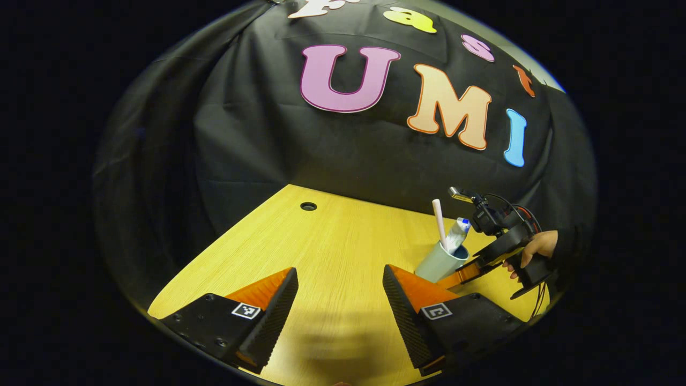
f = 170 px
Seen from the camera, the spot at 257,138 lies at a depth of 51.0 cm.
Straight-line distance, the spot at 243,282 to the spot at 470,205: 80.9 cm.
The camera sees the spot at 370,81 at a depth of 39.9 cm.
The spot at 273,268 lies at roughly 27.4 cm from the camera.
